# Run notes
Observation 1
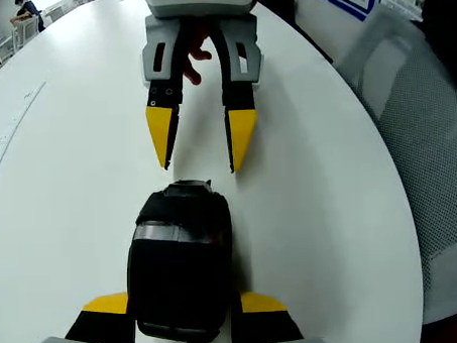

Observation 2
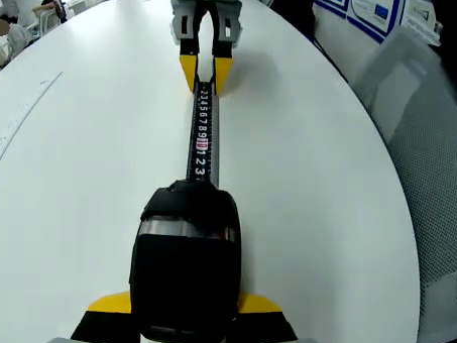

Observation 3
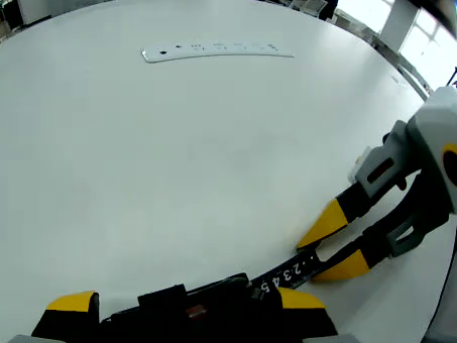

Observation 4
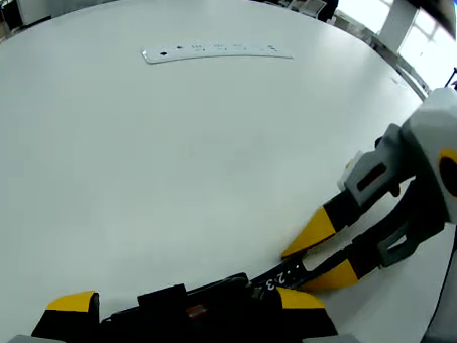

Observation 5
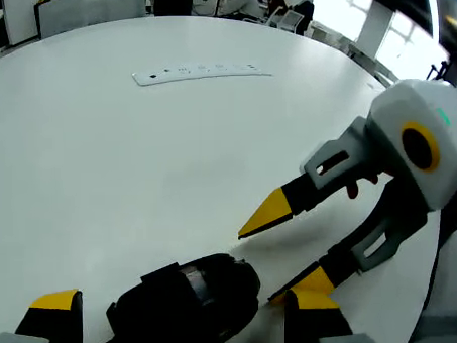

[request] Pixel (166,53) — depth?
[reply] 16.3 inches
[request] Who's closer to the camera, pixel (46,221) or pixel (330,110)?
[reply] Pixel (46,221)
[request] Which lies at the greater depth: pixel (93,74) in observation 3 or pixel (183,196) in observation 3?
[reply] Pixel (93,74) in observation 3
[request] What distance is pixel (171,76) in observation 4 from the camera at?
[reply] 9.9 inches
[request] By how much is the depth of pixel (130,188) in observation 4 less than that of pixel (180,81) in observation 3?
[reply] 3.4 inches
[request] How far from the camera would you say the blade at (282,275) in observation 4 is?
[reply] 5.6 inches
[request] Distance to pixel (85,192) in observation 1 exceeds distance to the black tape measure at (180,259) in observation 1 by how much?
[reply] 3.8 inches
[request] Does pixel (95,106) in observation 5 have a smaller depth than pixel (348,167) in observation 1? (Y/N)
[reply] N
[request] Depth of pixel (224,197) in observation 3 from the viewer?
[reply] 6.7 inches
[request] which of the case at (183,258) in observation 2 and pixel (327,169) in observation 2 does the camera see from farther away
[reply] Pixel (327,169) in observation 2
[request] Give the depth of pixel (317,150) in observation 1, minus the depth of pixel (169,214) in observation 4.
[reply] 2.3 inches
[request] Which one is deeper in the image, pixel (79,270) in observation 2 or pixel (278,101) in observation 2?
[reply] Pixel (278,101) in observation 2
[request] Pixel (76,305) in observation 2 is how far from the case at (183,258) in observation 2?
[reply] 5.0 inches
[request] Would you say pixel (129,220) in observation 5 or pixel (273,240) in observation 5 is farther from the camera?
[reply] Pixel (273,240) in observation 5
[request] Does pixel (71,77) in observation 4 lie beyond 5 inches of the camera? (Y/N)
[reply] Y
